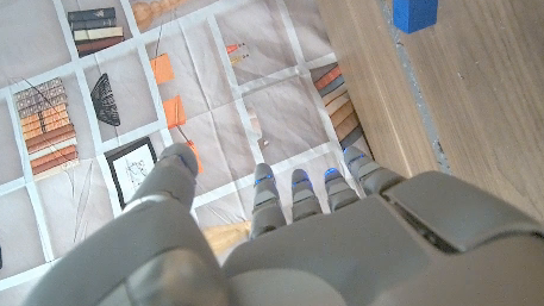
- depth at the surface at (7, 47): 63 centimeters.
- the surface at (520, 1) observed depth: 14 centimeters.
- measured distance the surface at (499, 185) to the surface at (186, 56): 57 centimeters.
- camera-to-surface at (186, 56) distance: 58 centimeters.
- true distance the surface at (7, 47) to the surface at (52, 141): 22 centimeters.
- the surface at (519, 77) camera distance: 15 centimeters.
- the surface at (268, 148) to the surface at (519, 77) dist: 41 centimeters.
